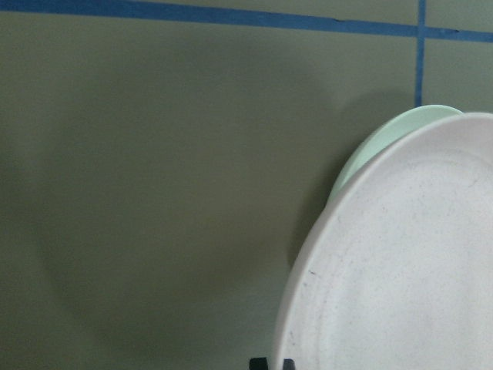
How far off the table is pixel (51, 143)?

Roughly 0.000 m.

